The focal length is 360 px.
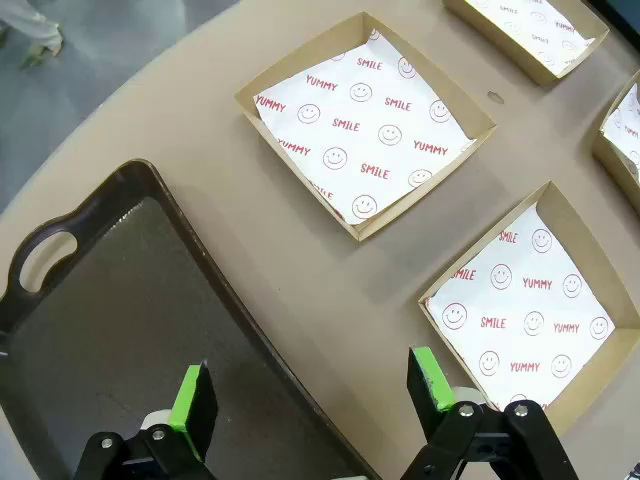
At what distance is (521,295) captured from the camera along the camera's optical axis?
0.764ft

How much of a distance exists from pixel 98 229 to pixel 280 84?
0.19 meters

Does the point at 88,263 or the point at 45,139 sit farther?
the point at 45,139

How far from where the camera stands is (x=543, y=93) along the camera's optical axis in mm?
257

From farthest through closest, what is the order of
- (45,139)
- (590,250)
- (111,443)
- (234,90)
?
(45,139) > (234,90) > (590,250) > (111,443)

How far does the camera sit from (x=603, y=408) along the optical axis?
0.21 m

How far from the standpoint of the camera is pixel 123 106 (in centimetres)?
29.3

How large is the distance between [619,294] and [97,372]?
41.9 cm

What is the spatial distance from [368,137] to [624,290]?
231 millimetres

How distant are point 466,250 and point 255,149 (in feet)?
0.57

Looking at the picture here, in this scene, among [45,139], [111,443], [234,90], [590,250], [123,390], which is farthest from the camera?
[45,139]

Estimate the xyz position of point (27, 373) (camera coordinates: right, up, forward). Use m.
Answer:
(-0.276, -0.122, 0.257)

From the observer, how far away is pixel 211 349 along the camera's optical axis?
0.25m

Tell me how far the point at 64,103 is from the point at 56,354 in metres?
1.17

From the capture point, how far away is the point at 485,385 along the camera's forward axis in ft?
0.73

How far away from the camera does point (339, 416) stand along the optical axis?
231mm

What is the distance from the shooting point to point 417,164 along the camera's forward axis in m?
0.25

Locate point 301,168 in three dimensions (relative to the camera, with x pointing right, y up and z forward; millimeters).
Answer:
(-9, 58, 260)

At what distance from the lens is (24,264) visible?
276 mm

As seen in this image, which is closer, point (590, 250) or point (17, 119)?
point (590, 250)

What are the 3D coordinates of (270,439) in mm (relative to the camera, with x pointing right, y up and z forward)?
(-30, -136, 232)

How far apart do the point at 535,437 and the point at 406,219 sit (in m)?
0.19

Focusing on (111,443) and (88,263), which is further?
(88,263)
